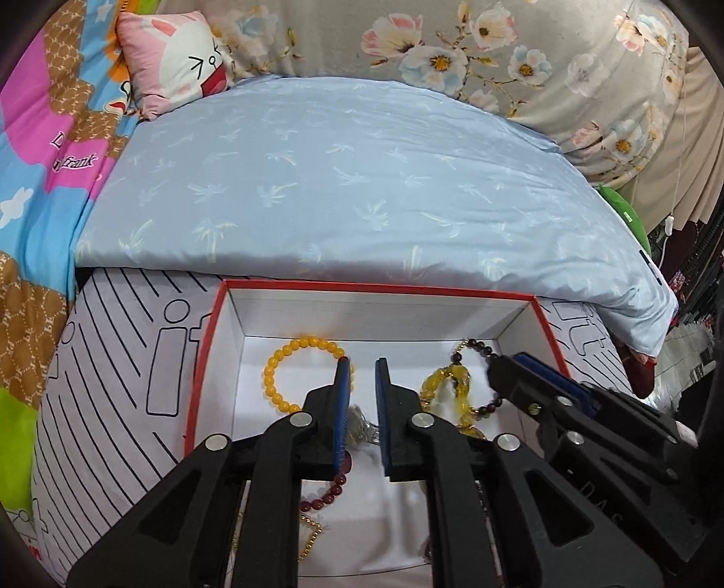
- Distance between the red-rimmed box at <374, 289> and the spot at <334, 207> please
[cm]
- 12.9 cm
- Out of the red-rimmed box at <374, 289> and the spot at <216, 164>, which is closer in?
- the red-rimmed box at <374, 289>
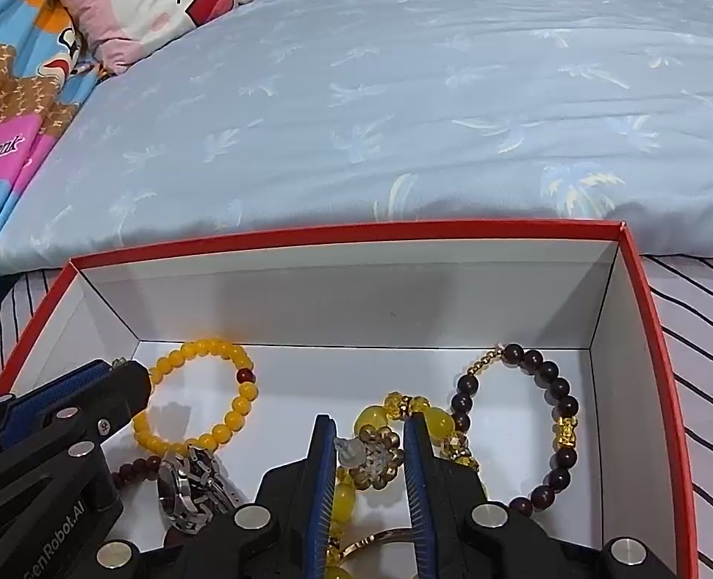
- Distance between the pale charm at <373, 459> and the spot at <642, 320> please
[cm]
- 9.8 cm
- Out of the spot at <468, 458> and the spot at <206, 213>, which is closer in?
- the spot at <468, 458>
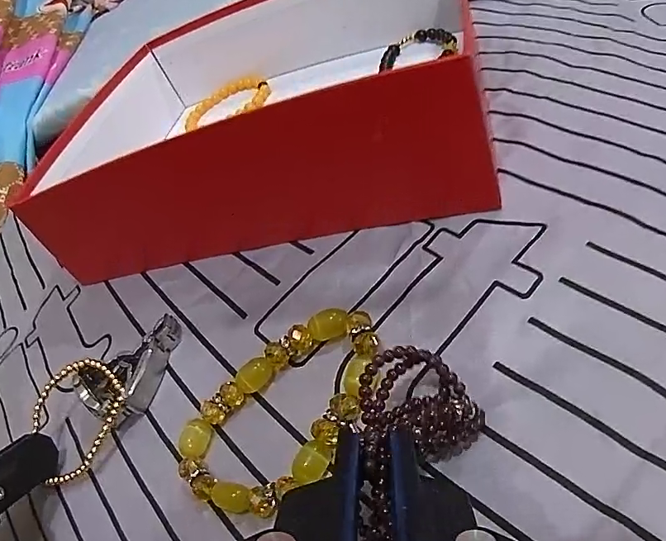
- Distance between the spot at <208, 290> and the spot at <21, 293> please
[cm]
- 17.7 cm
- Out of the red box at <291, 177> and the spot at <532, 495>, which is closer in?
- the spot at <532, 495>
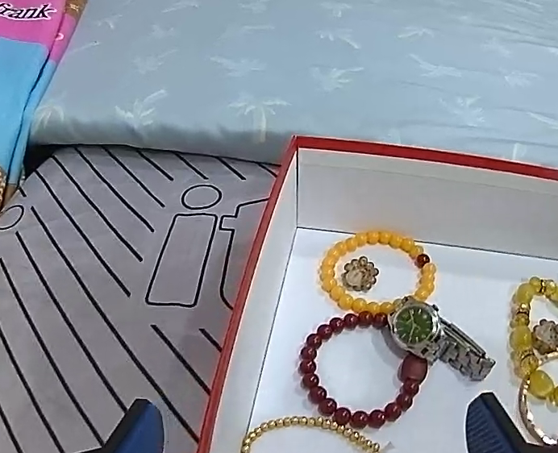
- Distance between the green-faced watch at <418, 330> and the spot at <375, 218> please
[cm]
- 8.4 cm
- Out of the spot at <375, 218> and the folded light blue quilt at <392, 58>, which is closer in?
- the spot at <375, 218>
